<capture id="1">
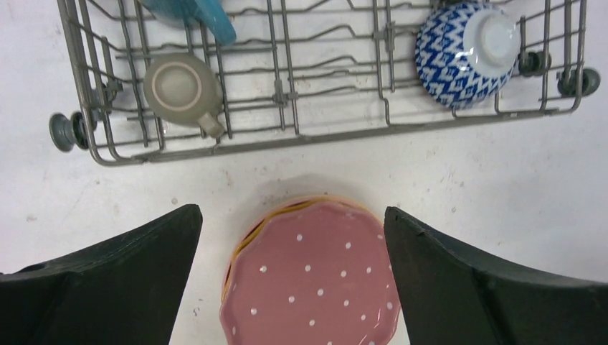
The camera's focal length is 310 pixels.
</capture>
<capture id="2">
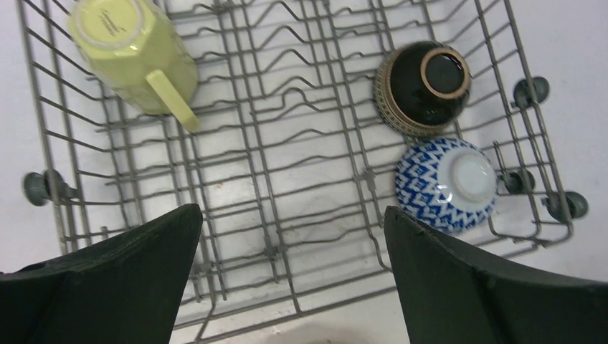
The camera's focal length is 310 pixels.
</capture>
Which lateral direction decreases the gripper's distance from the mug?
left
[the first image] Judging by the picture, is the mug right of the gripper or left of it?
left
